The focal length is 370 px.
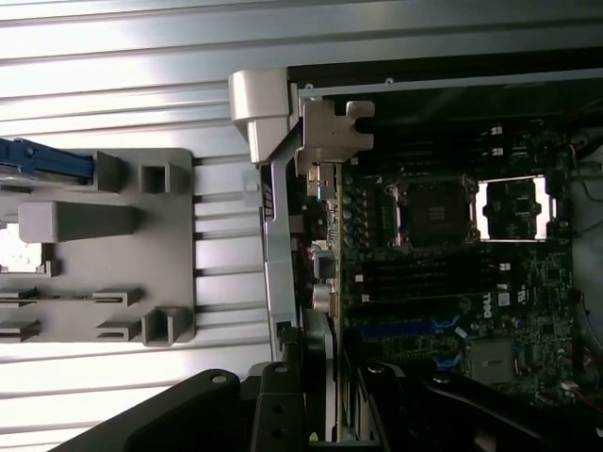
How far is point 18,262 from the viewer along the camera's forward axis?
1.242ft

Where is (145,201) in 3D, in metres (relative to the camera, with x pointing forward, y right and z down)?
(0.394, -0.165, -0.032)

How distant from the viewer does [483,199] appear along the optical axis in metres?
0.369

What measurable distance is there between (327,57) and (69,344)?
1.379 ft

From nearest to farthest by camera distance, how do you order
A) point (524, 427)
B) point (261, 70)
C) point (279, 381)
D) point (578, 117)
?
point (524, 427) < point (279, 381) < point (261, 70) < point (578, 117)

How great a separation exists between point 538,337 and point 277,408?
15.91 inches

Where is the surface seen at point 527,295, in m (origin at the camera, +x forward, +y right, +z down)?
(0.387, 0.239, 0.068)

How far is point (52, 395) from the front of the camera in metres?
0.410

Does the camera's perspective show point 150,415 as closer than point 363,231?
Yes

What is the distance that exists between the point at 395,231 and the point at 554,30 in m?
0.271

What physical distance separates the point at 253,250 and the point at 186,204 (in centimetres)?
8.7

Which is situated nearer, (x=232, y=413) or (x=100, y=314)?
(x=232, y=413)

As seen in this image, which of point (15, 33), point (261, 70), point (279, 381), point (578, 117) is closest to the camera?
point (279, 381)

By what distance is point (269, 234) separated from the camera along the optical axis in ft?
0.807

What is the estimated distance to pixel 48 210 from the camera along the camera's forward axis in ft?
0.828

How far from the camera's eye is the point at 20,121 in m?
0.396

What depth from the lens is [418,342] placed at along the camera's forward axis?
1.272ft

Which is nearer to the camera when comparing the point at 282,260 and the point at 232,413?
the point at 232,413

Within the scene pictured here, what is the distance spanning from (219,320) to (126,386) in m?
0.128

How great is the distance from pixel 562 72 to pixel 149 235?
38.0cm

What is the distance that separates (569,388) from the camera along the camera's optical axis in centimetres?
38.9

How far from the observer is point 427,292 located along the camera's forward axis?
1.254ft

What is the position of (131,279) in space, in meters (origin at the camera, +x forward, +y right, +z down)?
(0.397, -0.182, 0.052)
